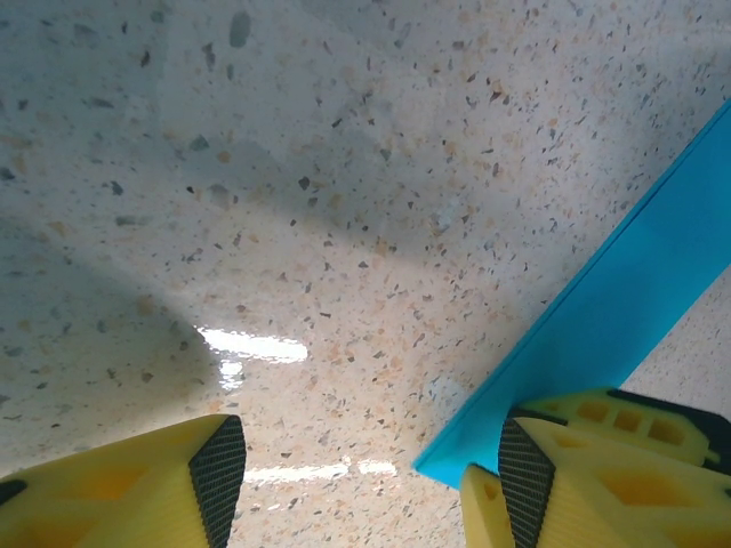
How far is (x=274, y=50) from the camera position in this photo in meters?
0.078

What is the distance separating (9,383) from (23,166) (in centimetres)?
4.0

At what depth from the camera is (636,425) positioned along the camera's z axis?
0.155 m

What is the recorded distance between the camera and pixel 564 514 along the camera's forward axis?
64mm

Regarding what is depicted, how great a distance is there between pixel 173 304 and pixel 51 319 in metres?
0.020

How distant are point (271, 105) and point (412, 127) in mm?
33

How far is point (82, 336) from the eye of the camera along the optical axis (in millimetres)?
82

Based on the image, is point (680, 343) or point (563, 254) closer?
point (563, 254)

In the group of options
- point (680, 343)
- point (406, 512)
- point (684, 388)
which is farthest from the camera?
point (684, 388)

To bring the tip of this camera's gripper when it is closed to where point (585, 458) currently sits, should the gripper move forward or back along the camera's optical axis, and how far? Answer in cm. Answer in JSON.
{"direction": "back", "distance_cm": 2.2}

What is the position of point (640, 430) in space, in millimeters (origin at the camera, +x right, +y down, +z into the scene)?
(95, 54, 152)

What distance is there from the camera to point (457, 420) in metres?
0.159

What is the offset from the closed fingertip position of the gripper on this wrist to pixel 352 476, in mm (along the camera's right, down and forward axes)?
(-5, 31, 49)

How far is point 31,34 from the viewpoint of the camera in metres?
0.061

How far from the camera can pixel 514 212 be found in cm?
12.8

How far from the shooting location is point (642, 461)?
69 millimetres

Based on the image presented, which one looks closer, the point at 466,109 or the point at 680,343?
the point at 466,109

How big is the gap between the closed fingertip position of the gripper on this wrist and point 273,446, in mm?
39

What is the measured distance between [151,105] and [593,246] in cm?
14.4

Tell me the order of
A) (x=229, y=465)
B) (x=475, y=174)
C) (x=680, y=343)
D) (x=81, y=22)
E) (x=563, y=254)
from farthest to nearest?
(x=680, y=343)
(x=563, y=254)
(x=475, y=174)
(x=229, y=465)
(x=81, y=22)

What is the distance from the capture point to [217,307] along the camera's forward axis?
0.305 feet

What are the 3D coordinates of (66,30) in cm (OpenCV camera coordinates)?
(-4.3, -3.5, 6.3)

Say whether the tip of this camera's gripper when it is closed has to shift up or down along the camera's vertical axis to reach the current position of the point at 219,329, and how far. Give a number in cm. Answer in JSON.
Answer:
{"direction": "up", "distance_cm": 2.2}

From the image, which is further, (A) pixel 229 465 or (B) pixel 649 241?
(B) pixel 649 241

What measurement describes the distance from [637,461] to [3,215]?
4.18 inches

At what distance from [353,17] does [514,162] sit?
0.059m

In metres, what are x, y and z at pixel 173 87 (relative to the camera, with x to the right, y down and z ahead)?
(-0.031, -0.030, 0.072)
